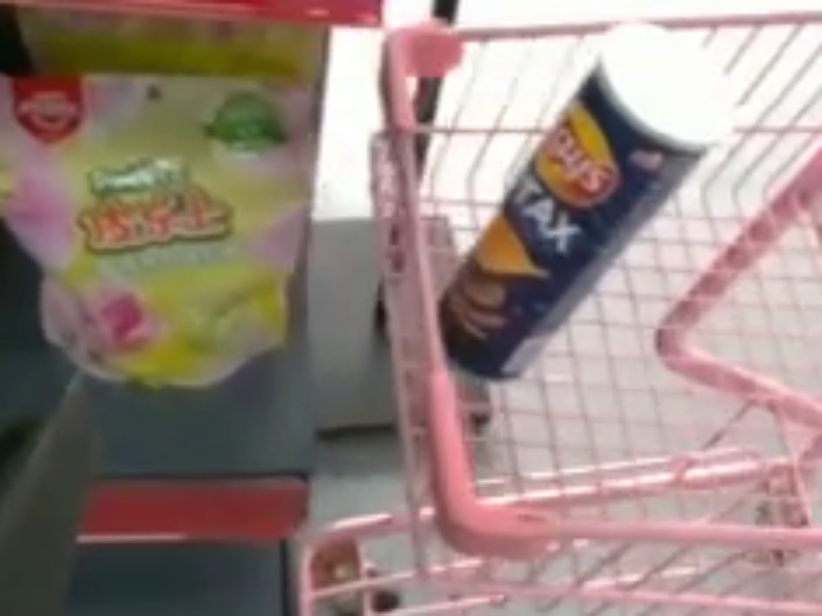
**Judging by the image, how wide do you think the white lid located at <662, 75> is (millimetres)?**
66 millimetres

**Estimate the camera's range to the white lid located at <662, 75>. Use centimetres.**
48.6 centimetres

